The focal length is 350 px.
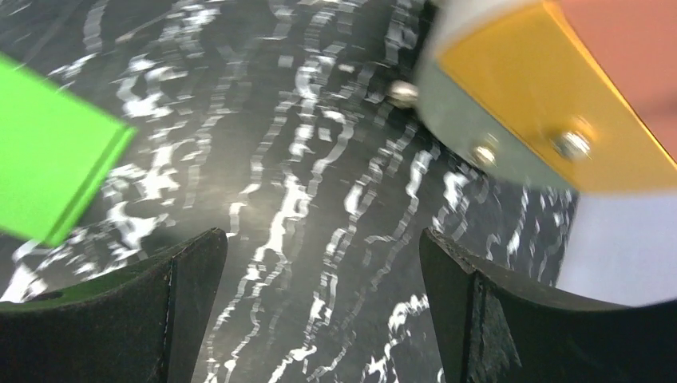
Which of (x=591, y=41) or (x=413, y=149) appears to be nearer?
(x=591, y=41)

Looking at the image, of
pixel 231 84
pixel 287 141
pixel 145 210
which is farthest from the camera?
pixel 287 141

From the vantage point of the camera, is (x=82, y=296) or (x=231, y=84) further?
(x=231, y=84)

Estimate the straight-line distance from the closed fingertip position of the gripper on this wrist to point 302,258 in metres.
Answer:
0.15

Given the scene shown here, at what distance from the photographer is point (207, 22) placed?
0.854 ft

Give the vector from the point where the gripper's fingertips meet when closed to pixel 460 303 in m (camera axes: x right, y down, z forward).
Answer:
(0.043, 0.014, -0.048)

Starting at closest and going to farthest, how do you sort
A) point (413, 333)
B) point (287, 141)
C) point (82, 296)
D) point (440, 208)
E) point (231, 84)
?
1. point (82, 296)
2. point (231, 84)
3. point (287, 141)
4. point (413, 333)
5. point (440, 208)

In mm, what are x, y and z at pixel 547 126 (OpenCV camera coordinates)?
(156, -51, 257)

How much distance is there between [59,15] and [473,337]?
289 mm

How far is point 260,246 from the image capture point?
27.5 cm

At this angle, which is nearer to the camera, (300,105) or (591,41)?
(591,41)

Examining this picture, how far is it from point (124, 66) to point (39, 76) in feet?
0.15

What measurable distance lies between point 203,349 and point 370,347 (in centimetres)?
15.1

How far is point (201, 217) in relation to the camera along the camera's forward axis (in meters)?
0.26

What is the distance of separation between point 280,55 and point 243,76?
3.8cm

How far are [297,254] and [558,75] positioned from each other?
225 millimetres

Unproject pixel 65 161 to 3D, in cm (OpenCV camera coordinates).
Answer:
(-15.7, -1.9, 19.6)

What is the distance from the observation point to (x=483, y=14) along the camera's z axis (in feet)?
0.68

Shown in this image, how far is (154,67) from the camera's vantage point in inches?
9.52

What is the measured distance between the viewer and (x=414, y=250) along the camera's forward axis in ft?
1.16

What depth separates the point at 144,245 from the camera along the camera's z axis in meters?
0.24

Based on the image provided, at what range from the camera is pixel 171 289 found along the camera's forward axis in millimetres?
98

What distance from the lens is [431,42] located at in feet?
0.89

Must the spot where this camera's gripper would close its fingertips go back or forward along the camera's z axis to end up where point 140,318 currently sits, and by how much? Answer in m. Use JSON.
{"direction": "back", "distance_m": 0.066}

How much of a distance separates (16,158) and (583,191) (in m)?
0.42

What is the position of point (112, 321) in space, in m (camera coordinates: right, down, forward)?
(-0.048, 0.027, 0.073)

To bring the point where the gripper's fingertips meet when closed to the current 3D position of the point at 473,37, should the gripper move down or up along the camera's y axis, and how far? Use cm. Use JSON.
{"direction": "up", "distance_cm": 11.6}
